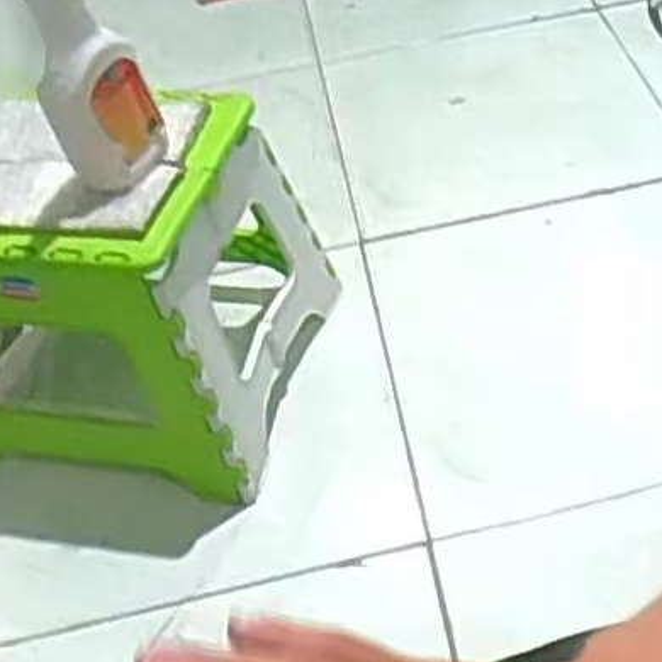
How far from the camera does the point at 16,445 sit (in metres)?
1.040

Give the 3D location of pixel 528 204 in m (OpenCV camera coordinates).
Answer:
(0.221, -0.142, 1.204)

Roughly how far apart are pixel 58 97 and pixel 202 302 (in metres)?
0.195

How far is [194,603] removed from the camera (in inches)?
36.55

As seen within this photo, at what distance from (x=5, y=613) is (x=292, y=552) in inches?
9.46

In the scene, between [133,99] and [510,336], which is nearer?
[133,99]

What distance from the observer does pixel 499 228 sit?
3.906 ft

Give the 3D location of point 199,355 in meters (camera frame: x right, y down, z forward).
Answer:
(-0.105, 0.019, 0.903)

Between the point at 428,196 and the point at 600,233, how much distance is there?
198 mm

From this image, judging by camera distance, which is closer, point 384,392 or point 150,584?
point 150,584

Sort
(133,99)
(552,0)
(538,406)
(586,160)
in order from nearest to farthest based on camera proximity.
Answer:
(133,99) → (538,406) → (586,160) → (552,0)

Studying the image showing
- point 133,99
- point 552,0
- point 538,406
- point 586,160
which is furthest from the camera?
point 552,0

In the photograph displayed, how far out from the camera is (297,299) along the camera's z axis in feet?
3.586

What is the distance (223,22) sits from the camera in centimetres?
157.6

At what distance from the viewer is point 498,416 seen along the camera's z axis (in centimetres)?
99.8

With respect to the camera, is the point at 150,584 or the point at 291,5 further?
the point at 291,5

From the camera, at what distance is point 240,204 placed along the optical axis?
0.980 m

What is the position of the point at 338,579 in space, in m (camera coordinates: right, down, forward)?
(0.008, 0.210, 0.941)

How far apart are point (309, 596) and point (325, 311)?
0.303 m

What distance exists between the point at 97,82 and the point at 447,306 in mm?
426

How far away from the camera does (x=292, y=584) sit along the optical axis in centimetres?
94.1

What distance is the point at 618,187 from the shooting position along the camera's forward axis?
121.6cm

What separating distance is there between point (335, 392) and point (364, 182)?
288 millimetres
